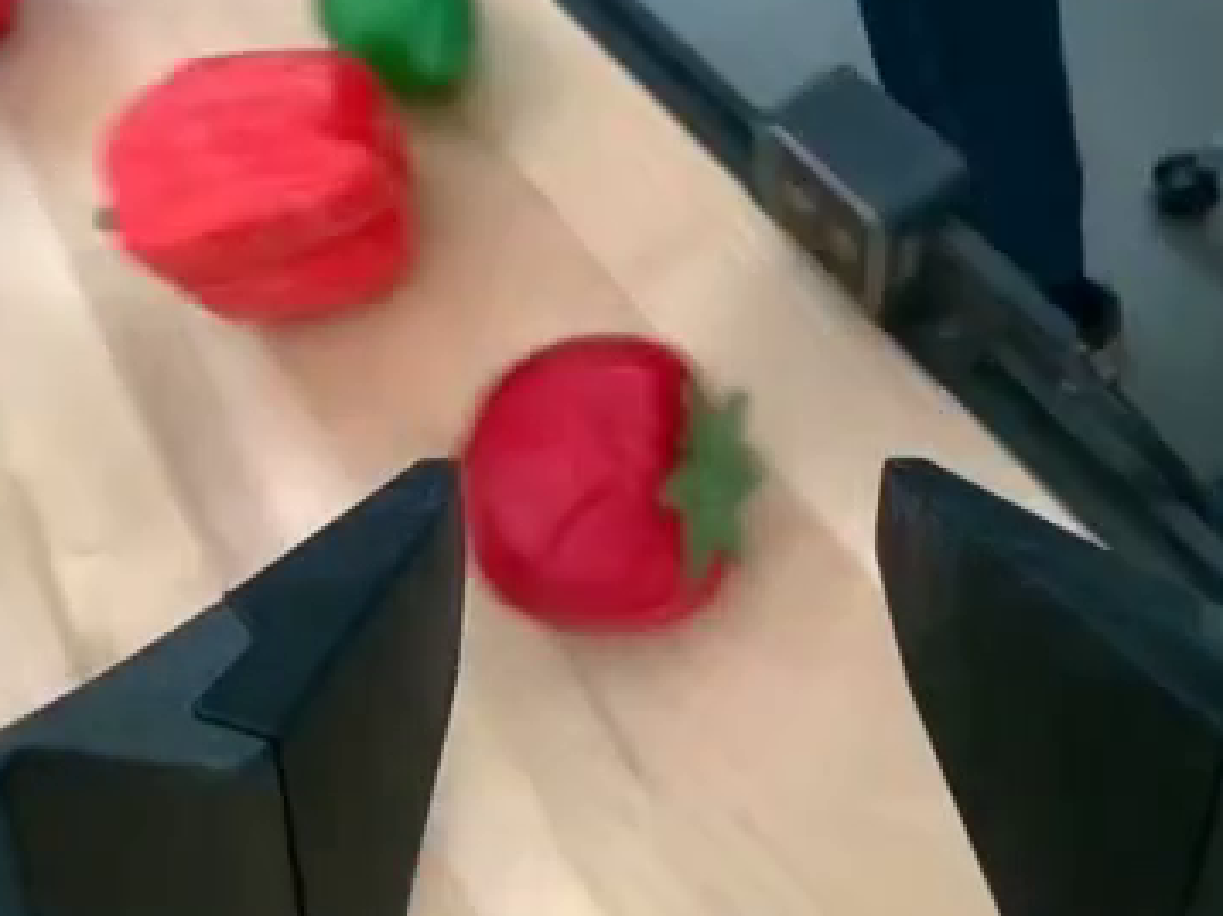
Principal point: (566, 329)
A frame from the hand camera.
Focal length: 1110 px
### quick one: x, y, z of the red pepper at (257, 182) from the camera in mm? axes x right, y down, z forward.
(-81, -39, 292)

